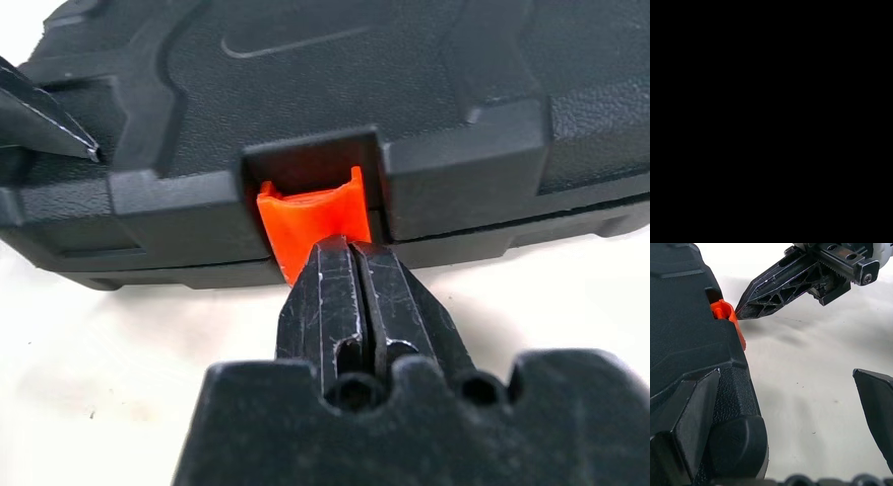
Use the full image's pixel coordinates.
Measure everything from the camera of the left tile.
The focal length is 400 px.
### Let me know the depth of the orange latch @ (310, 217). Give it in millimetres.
104

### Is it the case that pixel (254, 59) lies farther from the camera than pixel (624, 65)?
yep

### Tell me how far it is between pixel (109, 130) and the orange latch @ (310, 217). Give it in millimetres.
69

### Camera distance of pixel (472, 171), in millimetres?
95

